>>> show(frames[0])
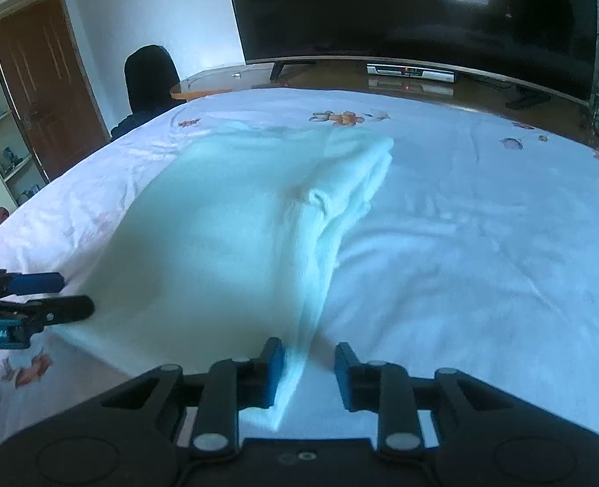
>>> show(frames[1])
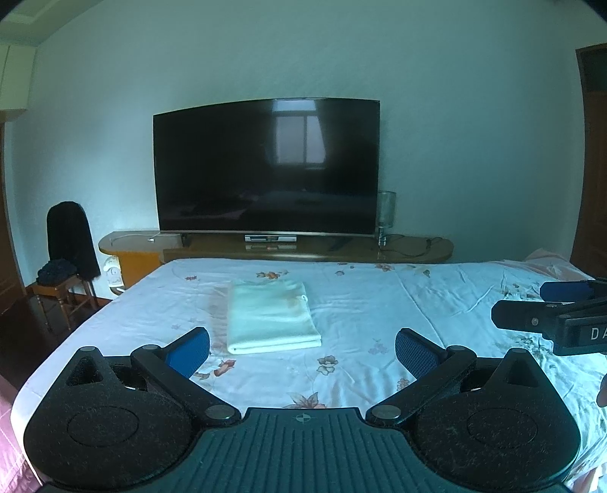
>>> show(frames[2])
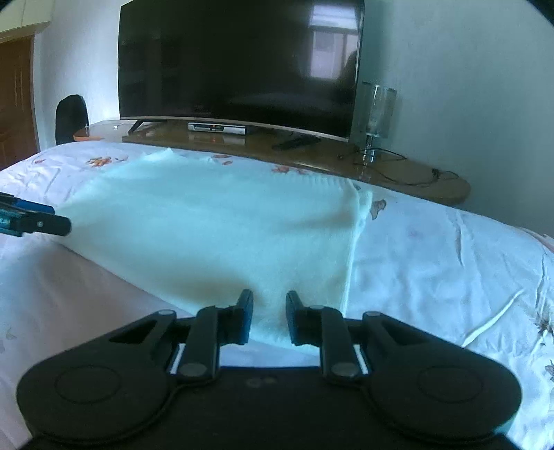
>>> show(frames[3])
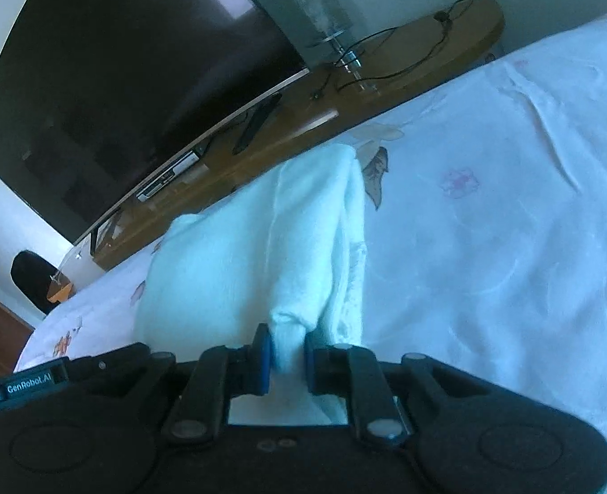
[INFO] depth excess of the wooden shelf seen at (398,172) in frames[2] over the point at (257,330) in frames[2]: 0.600 metres
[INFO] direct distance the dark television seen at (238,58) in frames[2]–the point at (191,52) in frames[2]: 0.230 metres
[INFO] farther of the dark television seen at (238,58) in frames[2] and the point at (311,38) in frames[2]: the dark television seen at (238,58) in frames[2]
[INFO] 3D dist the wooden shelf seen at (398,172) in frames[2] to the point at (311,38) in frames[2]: 0.532 metres
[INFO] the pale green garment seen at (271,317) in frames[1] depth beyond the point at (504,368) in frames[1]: 0.553 metres
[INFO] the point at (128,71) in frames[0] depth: 1.852 metres
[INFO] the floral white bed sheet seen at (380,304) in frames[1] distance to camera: 0.707 metres
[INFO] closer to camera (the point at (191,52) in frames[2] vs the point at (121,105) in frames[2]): the point at (191,52) in frames[2]
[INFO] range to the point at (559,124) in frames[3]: 0.165 metres
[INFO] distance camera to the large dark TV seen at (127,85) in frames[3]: 0.690 metres
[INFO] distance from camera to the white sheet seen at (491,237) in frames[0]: 0.208 metres
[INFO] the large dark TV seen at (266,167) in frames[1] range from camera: 1.340 metres
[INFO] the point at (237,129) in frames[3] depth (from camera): 0.844 metres
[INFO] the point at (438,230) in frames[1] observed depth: 1.624 metres
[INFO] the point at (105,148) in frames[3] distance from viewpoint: 0.833 metres
